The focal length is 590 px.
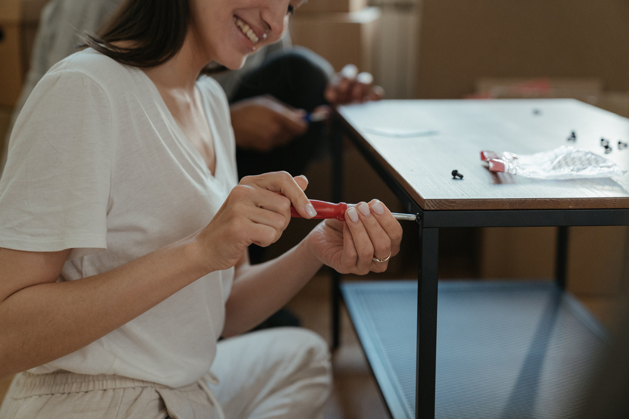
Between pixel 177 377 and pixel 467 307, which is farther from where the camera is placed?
pixel 467 307

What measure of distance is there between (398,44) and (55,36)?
1.13 m

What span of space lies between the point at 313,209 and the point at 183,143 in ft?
0.72

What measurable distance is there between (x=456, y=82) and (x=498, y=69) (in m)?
0.13

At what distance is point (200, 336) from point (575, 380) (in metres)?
0.57

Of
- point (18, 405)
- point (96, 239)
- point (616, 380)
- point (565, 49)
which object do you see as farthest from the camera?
point (565, 49)

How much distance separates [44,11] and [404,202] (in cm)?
120

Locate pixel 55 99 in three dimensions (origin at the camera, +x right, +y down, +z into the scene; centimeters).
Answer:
(-26, -11, 58)

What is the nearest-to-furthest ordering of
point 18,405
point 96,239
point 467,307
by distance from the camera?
point 96,239, point 18,405, point 467,307

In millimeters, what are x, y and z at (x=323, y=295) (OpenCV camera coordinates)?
(26, 259, 1761)

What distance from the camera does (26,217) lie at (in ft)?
1.81

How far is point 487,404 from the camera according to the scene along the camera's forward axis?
801 millimetres

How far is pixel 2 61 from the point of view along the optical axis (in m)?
1.59

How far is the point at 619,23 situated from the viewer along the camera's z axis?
1.76m

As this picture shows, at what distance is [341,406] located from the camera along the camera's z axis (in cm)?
125

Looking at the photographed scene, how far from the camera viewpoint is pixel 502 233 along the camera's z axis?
1722 millimetres

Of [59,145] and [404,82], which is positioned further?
[404,82]

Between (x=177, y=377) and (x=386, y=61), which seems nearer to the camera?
(x=177, y=377)

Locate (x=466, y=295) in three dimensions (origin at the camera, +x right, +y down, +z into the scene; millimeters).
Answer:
(330, 186, 1273)

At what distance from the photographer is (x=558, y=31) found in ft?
5.89

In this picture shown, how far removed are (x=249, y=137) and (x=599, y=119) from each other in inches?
29.2

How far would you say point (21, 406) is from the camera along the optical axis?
0.67m

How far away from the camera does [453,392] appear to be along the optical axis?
83 cm
